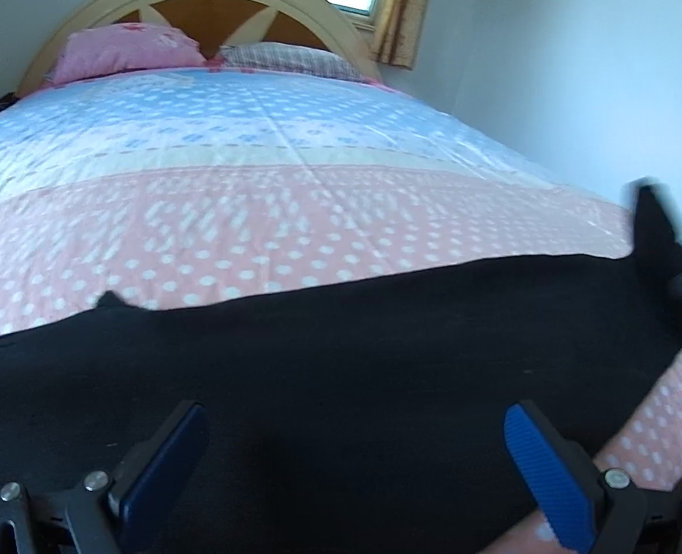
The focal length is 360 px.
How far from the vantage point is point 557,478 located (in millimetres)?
63

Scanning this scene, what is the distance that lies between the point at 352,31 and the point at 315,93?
108.7 cm

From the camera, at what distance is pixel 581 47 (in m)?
1.21

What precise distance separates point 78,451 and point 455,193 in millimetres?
432

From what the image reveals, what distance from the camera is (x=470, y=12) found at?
1716 millimetres

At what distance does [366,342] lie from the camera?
0.17 m

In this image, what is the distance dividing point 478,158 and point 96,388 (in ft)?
2.29

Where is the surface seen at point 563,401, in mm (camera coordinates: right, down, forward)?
(128, 70, 169)

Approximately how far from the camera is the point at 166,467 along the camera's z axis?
0.235 feet

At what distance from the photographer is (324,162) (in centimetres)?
41.6

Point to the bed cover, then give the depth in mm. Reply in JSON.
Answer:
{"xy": [272, 207], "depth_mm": 300}

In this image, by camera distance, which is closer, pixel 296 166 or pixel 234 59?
pixel 296 166

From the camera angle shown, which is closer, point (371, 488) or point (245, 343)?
point (371, 488)

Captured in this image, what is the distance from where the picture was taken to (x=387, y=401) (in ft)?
0.49

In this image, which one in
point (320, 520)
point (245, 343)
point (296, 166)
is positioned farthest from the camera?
point (296, 166)

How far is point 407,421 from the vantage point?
14.4 centimetres

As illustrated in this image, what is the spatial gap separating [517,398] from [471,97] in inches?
90.45

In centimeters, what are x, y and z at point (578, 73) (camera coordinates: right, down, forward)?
(114.9, -103.7, 127.4)
